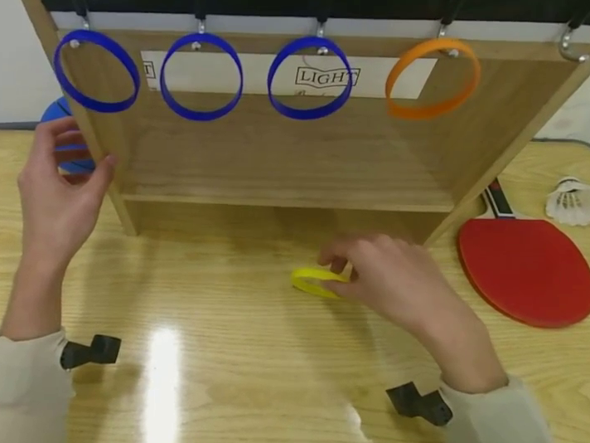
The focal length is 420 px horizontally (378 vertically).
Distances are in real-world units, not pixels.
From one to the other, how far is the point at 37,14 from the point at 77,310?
1.167ft

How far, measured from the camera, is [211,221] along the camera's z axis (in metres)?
0.556

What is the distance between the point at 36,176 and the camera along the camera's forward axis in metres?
0.319

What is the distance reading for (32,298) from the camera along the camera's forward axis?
1.032 ft

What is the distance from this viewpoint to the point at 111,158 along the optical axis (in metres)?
0.388

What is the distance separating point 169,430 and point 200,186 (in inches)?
10.89

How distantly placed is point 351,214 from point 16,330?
422 mm

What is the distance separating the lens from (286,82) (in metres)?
0.599

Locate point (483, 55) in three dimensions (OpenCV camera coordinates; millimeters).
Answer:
(129, -128, 306)

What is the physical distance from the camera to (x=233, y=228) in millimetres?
557

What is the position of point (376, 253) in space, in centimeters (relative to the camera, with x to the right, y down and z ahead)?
(7.1, 3.0, 39.2)

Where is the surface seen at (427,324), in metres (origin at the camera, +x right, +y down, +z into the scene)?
(0.102, 0.089, 0.355)

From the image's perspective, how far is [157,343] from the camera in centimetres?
45.2

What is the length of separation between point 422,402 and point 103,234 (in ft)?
1.343

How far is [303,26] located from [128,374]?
0.406 meters

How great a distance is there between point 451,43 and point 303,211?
1.082 feet

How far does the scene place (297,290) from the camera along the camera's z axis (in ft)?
1.695

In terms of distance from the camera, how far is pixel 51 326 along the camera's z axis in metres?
0.335
